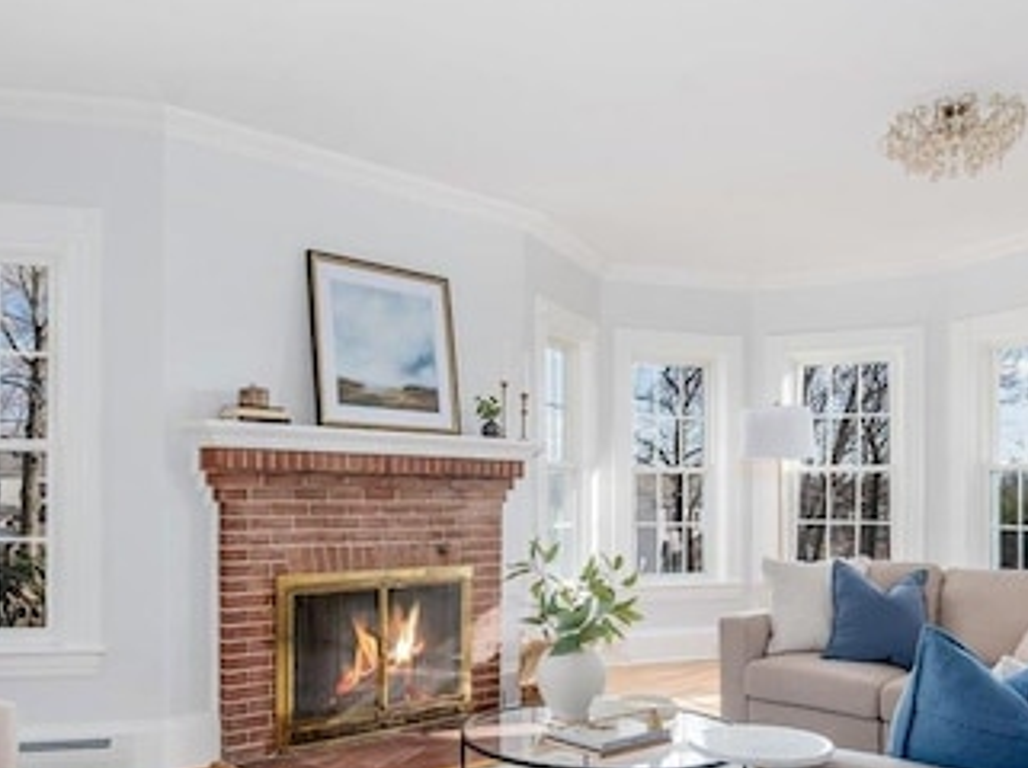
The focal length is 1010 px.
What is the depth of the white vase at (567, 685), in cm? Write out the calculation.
Edge pixels: (571, 651), (571, 722)
Physical size ≈ 21.3 cm
Size in pixels = 722 - 651 = 71 px
Distance = focal length · physical size / size in pixels = 1010 · 21.3 / 71 = 303.0 cm
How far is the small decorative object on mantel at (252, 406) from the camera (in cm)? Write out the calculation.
Edge pixels: (220, 412), (291, 417)
Physical size ≈ 29.2 cm
Size in pixels = √((291 - 220)² + (417 - 412)²) = 71 px
Distance = focal length · physical size / size in pixels = 1010 · 29.2 / 71 = 415.4 cm
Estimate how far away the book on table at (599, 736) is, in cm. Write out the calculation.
Edge pixels: (545, 739), (669, 730)
Physical size ≈ 36.1 cm
Size in pixels = √((669 - 545)² + (739 - 730)²) = 124 px
Distance = focal length · physical size / size in pixels = 1010 · 36.1 / 124 = 294.0 cm
